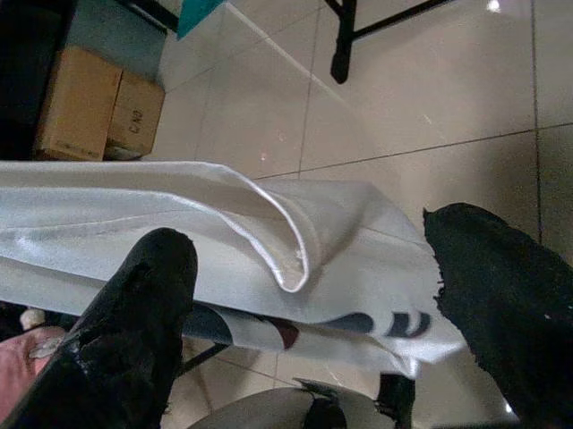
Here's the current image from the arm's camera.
Quick one: the surface at [178, 276] or the surface at [336, 81], which is farther out from the camera? Reply in plain English.

The surface at [336, 81] is the farther one.

How far into the scene is the surface at [543, 343], counting from the camera? Reply in plain English.

It's 60 mm away.

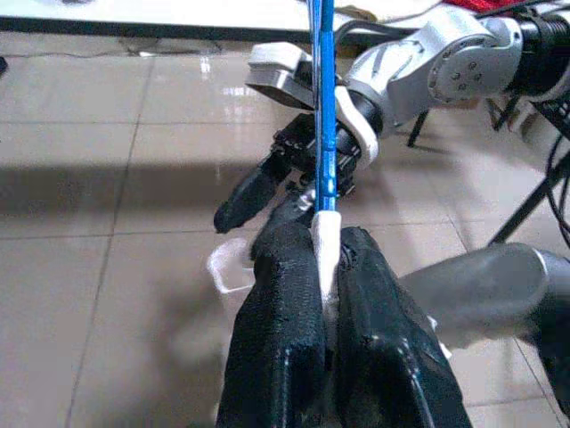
Quick one: the surface at [532, 320] or the surface at [351, 414], which is farther out from the camera? Reply in plain English.

The surface at [532, 320] is the farther one.

How far into the scene is the surface at [404, 101], counting from the camera? Reply in plain English.

It's 275 mm away.

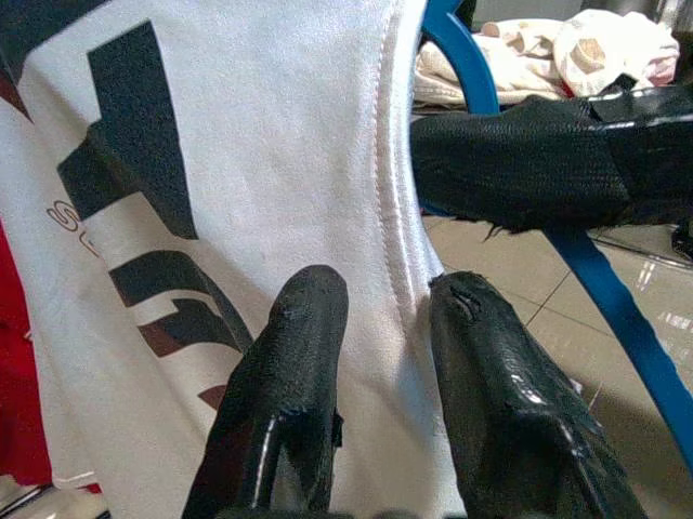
Quick one: the surface at [559, 58] or the surface at [350, 373], which is farther out from the camera? Reply in plain English.

The surface at [559, 58] is the farther one.

How far into the scene is the surface at [179, 323], counting from the camera? Reply in plain English.

It's 218 mm away.

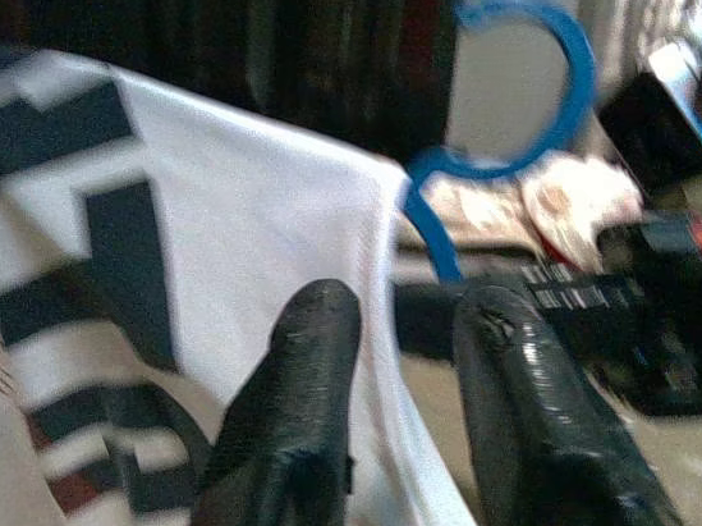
Quick one: the surface at [540, 216] or the surface at [310, 360], which is farther out from the camera? Reply in plain English.

The surface at [540, 216] is the farther one.

How far into the scene is the surface at [302, 429], counting from the camera? Reply in plain English.

It's 62 mm away.

